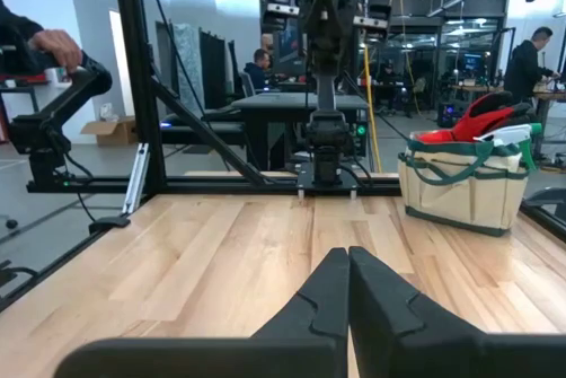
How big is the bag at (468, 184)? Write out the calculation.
Real size: about 19.5 cm
Opposite edges: (400, 175), (524, 193)
Size in pixels = sqrt((524 - 400)^2 + (193 - 175)^2) = 125 px
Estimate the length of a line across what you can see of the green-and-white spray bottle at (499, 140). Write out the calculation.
Real size: about 8.1 cm
Opposite edges: (475, 137), (529, 145)
Size in pixels = sqrt((529 - 475)^2 + (145 - 137)^2) = 55 px
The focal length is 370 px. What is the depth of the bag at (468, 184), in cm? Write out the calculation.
Depth = focal length * real size / size in pixels = 370 * 19.5 / 125 = 57.7 cm
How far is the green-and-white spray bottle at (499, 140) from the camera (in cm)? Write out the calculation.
Depth = focal length * real size / size in pixels = 370 * 8.1 / 55 = 54.5 cm
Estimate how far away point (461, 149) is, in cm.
55.5
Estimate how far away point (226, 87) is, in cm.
557.6
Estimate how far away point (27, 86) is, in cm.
499.1
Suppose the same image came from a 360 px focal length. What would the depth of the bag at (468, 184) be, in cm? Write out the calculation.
Depth = focal length * real size / size in pixels = 360 * 19.5 / 125 = 56.2 cm
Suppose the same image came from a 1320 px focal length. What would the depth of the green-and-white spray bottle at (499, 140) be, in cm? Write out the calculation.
Depth = focal length * real size / size in pixels = 1320 * 8.1 / 55 = 194.4 cm
